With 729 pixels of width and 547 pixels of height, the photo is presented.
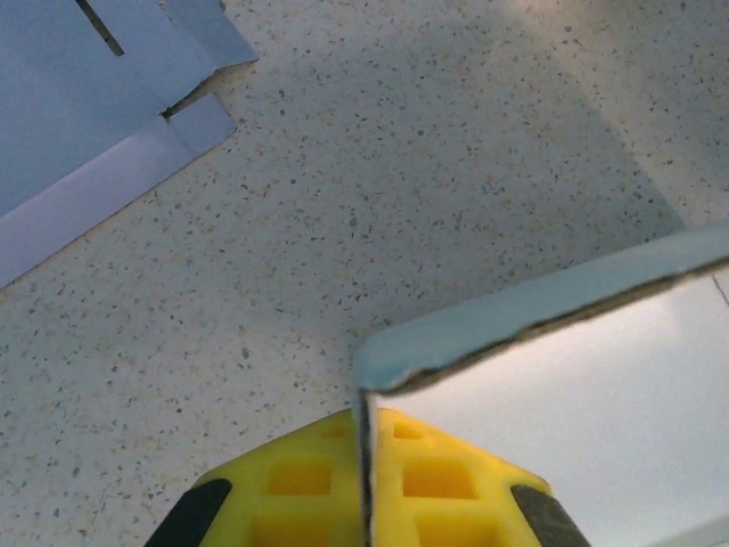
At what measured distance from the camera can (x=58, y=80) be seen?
0.760 ft

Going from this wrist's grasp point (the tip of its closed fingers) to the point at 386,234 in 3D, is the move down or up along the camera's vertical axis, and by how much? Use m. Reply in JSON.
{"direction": "up", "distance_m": 0.054}

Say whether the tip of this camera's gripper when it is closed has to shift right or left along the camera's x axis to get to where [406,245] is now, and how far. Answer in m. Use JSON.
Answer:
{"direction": "right", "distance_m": 0.020}

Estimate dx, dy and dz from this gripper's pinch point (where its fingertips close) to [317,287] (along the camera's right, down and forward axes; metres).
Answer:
(-0.025, -0.027, 0.132)

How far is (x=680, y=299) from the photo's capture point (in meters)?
0.21

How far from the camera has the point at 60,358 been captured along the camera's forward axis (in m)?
0.22

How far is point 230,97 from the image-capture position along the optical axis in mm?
244

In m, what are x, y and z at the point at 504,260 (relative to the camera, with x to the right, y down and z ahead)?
(0.072, -0.006, 0.230)

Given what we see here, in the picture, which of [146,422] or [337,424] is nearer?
[337,424]

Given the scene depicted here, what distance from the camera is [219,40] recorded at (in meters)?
0.24

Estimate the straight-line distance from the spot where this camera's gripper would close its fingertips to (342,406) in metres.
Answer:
0.13

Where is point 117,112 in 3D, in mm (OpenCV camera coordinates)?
(-129, -84, 230)

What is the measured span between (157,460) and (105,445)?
2.7cm

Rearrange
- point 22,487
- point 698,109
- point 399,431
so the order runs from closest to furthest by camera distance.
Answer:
point 399,431 < point 22,487 < point 698,109

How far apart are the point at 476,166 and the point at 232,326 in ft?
0.50

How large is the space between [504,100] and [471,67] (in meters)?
0.03

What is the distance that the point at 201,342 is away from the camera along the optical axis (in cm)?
21.9

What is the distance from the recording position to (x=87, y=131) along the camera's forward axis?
230mm

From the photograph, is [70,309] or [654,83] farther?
[654,83]

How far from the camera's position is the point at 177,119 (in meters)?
0.23

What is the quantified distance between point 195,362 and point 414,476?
0.569 ft

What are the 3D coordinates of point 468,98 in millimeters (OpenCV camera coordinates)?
(58, -97, 247)

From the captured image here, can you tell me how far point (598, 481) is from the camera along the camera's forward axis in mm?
206

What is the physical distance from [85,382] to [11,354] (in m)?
0.04

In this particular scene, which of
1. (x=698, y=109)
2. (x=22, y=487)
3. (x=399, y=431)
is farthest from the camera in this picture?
(x=698, y=109)

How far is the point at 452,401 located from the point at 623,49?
8.80 inches

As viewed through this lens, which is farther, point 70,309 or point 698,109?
point 698,109
